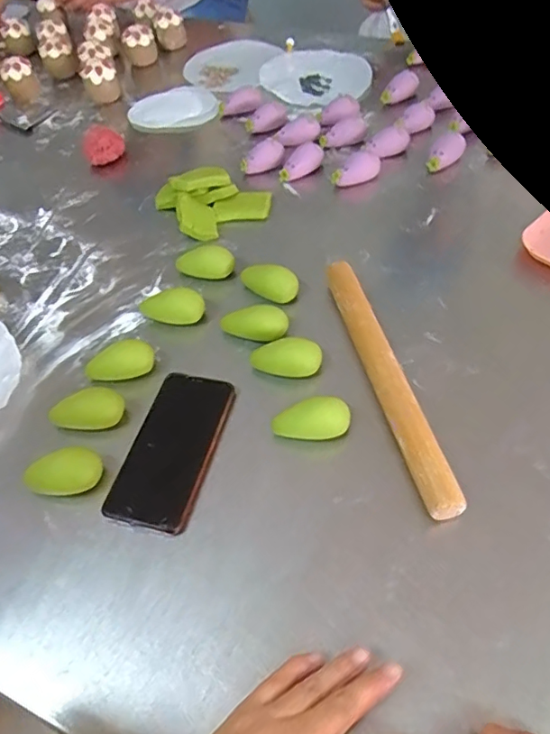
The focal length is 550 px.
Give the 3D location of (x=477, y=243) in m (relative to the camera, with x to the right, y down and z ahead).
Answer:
(0.247, -0.150, 0.669)

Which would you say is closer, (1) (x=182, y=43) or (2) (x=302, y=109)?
(2) (x=302, y=109)

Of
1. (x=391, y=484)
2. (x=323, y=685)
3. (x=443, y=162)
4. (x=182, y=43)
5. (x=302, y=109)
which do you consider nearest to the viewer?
(x=323, y=685)

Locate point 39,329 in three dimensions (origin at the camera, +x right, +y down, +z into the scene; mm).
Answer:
(-273, -43, 633)

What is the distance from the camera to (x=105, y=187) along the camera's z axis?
82.2 cm

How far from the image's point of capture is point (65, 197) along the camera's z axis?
80.1 cm

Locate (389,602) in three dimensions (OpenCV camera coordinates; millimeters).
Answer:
(87, 179, 416)

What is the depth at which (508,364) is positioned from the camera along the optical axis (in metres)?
0.55

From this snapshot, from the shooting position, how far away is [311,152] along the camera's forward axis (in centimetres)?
77.1

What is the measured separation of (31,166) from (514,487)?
2.749 ft

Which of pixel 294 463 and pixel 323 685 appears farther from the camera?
pixel 294 463

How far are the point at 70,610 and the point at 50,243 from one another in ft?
1.59

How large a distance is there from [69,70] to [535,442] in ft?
3.32

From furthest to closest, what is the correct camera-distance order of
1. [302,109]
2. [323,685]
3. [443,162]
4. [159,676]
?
[302,109], [443,162], [159,676], [323,685]

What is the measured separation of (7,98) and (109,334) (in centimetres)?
63.7

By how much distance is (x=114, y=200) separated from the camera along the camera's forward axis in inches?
31.02

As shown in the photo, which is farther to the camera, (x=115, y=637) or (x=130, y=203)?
(x=130, y=203)

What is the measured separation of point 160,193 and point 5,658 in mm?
569

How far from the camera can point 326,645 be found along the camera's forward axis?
1.311ft

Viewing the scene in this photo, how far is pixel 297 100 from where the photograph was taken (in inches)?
35.33

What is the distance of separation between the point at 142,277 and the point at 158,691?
448 millimetres

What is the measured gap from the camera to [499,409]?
52.0cm

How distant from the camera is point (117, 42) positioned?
1.05 meters
